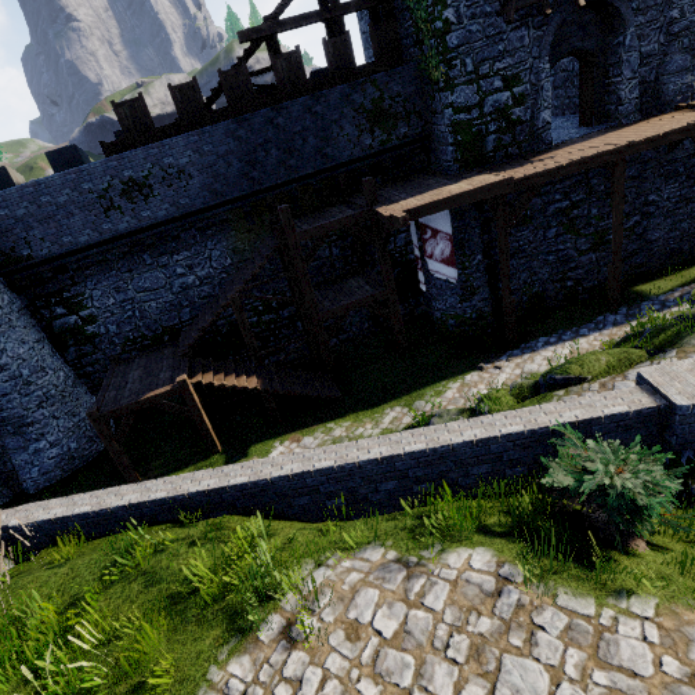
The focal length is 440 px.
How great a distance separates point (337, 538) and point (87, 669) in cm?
334

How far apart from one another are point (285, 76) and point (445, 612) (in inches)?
696

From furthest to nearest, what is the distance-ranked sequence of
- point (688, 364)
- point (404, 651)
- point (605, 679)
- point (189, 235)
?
point (189, 235)
point (688, 364)
point (404, 651)
point (605, 679)

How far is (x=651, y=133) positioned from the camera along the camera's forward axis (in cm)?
1494

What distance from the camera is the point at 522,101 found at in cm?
1614

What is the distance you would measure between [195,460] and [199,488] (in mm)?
8393

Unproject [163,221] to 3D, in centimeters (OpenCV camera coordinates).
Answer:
(-704, -480, 1616)

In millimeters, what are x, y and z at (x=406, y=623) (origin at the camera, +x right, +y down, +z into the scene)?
(609, 2956, 4882)

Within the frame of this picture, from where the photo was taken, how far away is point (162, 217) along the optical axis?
52.8 feet

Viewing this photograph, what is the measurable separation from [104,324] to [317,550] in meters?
15.4

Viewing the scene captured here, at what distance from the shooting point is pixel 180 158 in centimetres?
1549

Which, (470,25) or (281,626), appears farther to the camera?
(470,25)

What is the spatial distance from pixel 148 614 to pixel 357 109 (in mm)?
16960

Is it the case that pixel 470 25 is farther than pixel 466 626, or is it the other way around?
pixel 470 25

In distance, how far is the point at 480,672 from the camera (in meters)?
4.38

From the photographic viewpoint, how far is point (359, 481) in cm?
744

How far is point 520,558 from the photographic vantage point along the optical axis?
5383 mm

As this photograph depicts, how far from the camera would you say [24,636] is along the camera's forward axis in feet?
18.5

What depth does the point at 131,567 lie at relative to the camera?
248 inches

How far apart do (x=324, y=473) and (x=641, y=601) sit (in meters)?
4.24

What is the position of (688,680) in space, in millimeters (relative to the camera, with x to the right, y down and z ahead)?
(2845, 2800, 4064)

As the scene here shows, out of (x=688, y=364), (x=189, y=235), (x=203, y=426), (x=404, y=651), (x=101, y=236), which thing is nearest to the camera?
(x=404, y=651)

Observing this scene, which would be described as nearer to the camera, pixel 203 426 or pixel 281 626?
pixel 281 626
